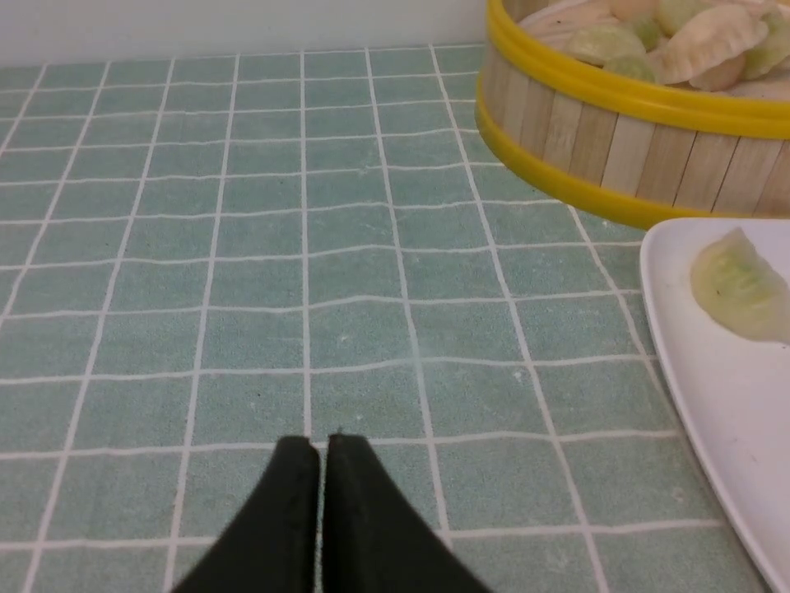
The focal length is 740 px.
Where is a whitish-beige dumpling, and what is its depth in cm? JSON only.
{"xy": [740, 289], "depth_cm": 30.8}
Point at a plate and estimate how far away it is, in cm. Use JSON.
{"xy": [747, 385], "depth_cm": 29.3}
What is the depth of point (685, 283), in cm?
32.6
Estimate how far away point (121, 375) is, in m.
0.319
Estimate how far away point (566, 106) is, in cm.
37.2
